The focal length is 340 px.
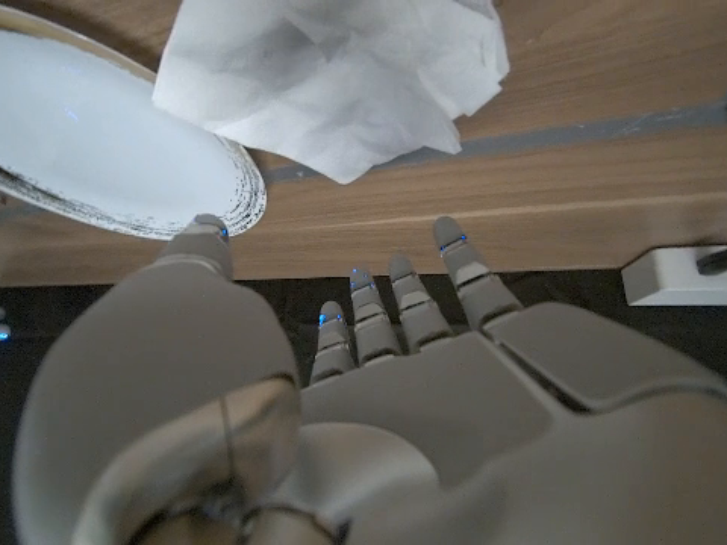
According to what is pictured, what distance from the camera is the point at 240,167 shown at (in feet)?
0.91

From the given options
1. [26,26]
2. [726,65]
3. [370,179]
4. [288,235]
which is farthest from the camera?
[288,235]

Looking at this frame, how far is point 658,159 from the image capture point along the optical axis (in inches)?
11.05

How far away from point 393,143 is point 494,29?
92 mm

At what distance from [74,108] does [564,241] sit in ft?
1.58

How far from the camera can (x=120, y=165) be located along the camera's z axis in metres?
0.27

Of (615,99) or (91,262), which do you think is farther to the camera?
(91,262)

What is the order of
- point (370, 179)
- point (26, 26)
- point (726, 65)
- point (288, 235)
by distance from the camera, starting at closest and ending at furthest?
point (26, 26), point (726, 65), point (370, 179), point (288, 235)

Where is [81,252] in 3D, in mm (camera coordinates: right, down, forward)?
(-420, -28, 461)

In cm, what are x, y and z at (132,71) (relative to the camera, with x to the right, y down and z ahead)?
(-13.7, -10.9, 18.9)

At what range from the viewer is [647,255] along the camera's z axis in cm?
44.0

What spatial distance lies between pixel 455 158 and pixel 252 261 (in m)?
0.33

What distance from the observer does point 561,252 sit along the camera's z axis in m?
0.45

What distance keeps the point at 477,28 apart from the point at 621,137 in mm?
149

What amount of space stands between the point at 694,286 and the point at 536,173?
27.4cm

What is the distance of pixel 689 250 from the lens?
1.390ft

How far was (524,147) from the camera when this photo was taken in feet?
0.88

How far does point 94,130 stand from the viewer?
0.777ft

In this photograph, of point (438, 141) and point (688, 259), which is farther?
point (688, 259)

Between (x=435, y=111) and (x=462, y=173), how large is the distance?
0.08 meters

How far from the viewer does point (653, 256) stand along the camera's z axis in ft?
1.41

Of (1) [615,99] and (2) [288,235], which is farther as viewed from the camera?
(2) [288,235]

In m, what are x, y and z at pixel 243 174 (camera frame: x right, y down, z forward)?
(-0.106, -0.078, 0.286)
